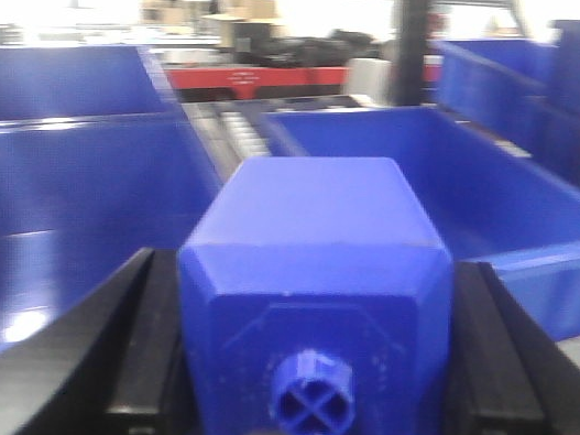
Input: From the camera, how far is the point at (x=332, y=167)?
[1] 273 millimeters
[2] 125 millimeters
[3] 595 millimeters
[4] 1294 millimeters
Output: 2
Input: Does the point at (x=555, y=391) lie farther from the camera than the point at (x=398, y=208)?
[1] Yes
[2] No
Output: 2
Input: Need depth of the point at (x=309, y=248) from the camera.
[1] 88 millimeters
[2] 171 millimeters
Output: 1
Input: need distance the point at (x=415, y=232) to the point at (x=555, y=391)
[1] 30 millimeters
[2] 16 millimeters
Output: 1
Input: Length of the straight line joining the point at (x=309, y=248) and the point at (x=332, y=167)?
[1] 9 millimeters
[2] 42 millimeters
[3] 20 millimeters
[4] 89 millimeters
Output: 2
Input: Estimate depth: the point at (x=330, y=262).
[1] 40 millimeters
[2] 19 millimeters
[3] 84 millimeters
Output: 3
